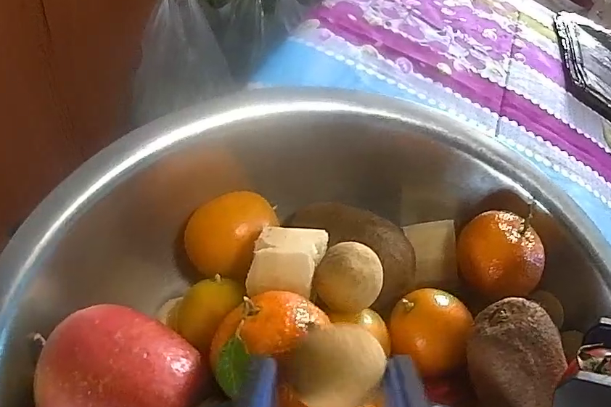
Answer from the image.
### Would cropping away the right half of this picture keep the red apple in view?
yes

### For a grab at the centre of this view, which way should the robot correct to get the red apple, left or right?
left

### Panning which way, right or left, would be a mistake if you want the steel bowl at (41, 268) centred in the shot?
right

